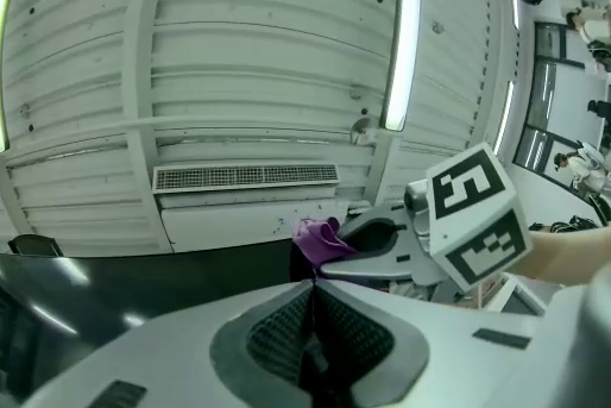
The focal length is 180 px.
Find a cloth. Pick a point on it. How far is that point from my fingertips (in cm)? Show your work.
Where the fingertips would meet: at (321, 275), depth: about 11.0 cm
Cloth: at (315, 238), depth: about 18.9 cm
Forward = object depth - fingertip depth = 18.9 - 11.0 = 7.9 cm
Right of the fingertips: about -0.1 cm
Down from the fingertips: about -0.5 cm
Distance = sqrt(forward^2 + right^2 + down^2) = sqrt(7.9^2 + (-0.1)^2 + (-0.5)^2) = 7.9 cm
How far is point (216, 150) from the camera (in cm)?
116.3
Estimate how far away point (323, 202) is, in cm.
127.2
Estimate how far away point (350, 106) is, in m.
1.329
